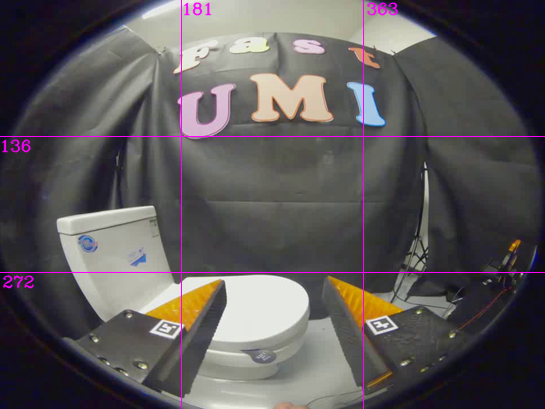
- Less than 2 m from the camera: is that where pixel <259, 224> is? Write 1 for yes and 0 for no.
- 1
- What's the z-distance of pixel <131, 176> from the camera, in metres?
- 0.683 m
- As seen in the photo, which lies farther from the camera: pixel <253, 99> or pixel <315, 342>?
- Pixel <253, 99>
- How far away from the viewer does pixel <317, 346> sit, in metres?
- 0.513 m
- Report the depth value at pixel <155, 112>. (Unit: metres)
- 0.749 m
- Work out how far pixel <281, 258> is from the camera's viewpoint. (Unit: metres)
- 0.763 m
